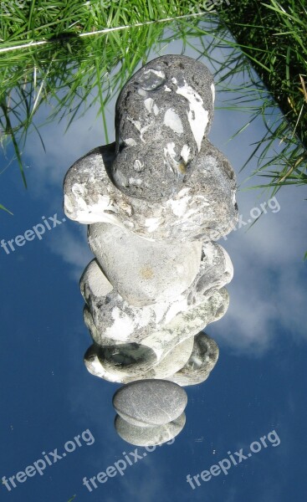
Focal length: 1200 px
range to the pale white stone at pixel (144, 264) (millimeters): 1237
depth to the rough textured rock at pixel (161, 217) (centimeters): 115
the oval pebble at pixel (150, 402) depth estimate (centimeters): 130
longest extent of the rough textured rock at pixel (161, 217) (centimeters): 17
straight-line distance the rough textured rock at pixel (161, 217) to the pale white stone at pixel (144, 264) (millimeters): 103
